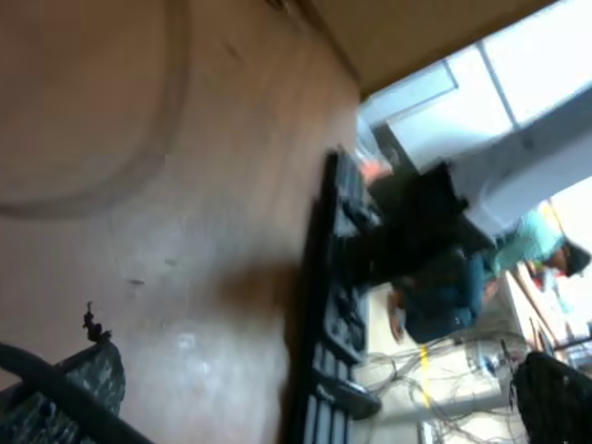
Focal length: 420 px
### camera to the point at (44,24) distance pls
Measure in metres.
The camera is 0.276 metres from the point at (44,24).

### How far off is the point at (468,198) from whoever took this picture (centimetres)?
The camera is 33.1 centimetres from the point at (468,198).

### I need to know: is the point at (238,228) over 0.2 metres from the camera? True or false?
true

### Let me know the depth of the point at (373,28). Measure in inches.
The depth is 30.4 inches.

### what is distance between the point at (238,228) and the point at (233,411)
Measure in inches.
roughly 5.6 inches

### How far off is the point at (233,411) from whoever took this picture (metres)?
Approximately 0.281 metres.

